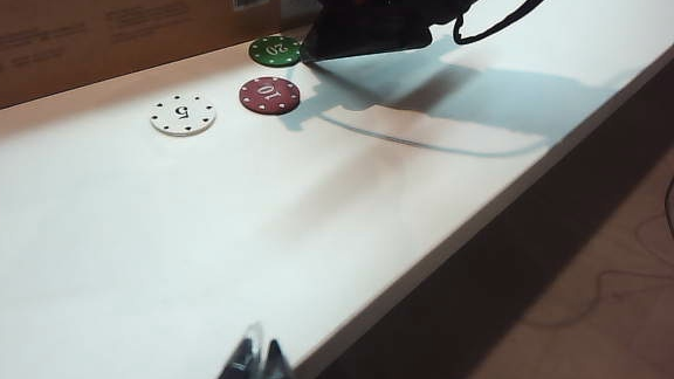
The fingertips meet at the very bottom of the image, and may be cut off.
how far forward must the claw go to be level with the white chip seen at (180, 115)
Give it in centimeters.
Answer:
Roughly 21.8 centimeters ahead of the tips.
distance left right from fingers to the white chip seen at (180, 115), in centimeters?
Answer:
Just about 6.9 centimeters to the left.
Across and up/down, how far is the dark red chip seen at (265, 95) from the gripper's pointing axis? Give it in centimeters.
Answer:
The alignment correction needed for the dark red chip seen at (265, 95) in the gripper's frame is 2.1 centimeters to the left and 5.2 centimeters down.
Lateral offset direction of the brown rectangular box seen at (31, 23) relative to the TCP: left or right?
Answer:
Looks like left.
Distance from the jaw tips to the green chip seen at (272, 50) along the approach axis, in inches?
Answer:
Looks like 11.6 inches.
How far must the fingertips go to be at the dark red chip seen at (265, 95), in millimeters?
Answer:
About 248 millimeters from the dark red chip seen at (265, 95).
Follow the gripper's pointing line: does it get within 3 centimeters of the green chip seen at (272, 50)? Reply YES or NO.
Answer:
NO
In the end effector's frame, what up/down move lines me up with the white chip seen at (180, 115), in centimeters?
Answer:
The up/down move of the end effector in its own frame that lines it up with the white chip seen at (180, 115) is 5.5 centimeters down.
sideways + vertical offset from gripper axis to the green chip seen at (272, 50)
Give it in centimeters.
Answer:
Aligning the claw with the green chip seen at (272, 50) in the gripper's own frame takes 2.0 centimeters to the left and 4.1 centimeters down.
